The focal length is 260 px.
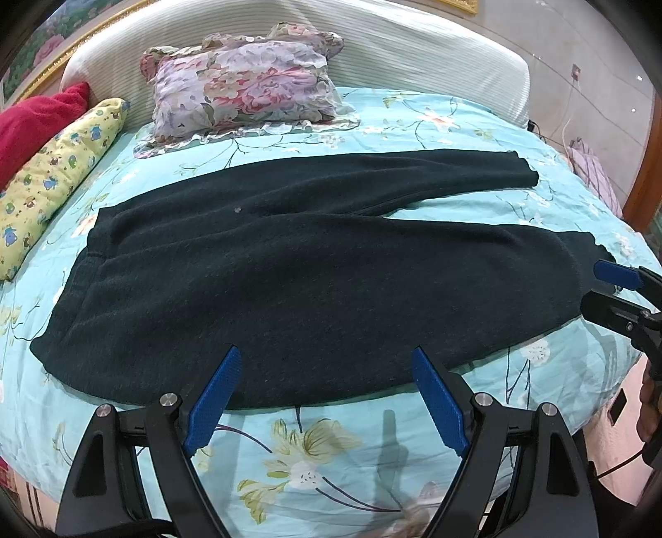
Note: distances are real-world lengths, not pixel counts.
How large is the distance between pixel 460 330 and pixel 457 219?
0.473 ft

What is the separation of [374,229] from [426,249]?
48 mm

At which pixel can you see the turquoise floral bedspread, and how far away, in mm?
(331, 455), 120 mm

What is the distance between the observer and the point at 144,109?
39.9cm

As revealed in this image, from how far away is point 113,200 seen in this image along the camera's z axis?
0.278 meters

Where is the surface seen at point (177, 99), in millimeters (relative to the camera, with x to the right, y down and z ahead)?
(-286, -344, 339)

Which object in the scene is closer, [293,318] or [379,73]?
[293,318]

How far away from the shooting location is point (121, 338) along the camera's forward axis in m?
0.141

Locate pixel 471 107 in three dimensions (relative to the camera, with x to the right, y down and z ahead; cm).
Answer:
(40.3, -46.9, 49.9)

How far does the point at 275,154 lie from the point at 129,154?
352 mm

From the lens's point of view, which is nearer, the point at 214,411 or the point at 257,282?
the point at 214,411

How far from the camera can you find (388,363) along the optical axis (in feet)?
0.482

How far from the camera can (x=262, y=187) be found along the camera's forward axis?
0.268 m

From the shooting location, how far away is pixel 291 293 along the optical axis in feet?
0.568

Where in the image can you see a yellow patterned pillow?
(54, 174)

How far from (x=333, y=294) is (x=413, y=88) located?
24.76 inches

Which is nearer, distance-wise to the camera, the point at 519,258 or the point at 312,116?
the point at 519,258

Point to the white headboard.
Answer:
(414,50)

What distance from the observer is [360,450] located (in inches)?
4.80

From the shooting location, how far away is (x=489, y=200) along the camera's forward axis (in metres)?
0.267

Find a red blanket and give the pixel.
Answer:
(33, 120)

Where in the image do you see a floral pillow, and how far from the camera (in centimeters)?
(244, 91), 35.9 centimeters
